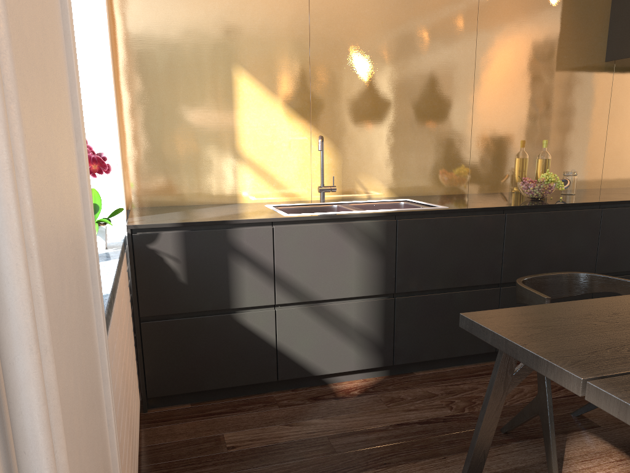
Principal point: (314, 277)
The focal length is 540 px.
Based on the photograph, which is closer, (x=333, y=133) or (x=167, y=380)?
(x=167, y=380)

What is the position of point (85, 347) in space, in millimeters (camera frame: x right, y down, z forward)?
(-418, 127, 992)

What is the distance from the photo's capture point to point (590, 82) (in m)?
3.66

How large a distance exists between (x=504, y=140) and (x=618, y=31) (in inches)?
39.6

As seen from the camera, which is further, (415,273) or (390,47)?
(390,47)

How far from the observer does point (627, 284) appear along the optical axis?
2.20m

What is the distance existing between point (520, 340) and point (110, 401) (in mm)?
1083

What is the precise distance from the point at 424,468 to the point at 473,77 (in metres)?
2.45

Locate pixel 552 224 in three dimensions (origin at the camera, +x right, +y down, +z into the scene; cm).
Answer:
(130, -29, 298)

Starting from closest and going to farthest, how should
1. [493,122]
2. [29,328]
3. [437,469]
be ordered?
[29,328] → [437,469] → [493,122]

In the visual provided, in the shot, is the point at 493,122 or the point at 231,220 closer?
the point at 231,220

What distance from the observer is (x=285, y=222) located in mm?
2565

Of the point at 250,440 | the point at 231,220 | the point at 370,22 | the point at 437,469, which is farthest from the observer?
the point at 370,22

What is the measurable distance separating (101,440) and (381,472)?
125 cm

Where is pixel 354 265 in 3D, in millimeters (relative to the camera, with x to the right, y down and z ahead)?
(193, -58, 2693)

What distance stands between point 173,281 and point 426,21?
7.08 feet

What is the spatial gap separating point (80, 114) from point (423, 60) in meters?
2.66

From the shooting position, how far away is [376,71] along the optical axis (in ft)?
10.6

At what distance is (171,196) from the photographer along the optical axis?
3.05 m

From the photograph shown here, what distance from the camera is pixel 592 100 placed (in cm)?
369

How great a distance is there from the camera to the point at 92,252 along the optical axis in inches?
45.0

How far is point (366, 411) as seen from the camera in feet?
8.37

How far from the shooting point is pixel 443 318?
2912 millimetres
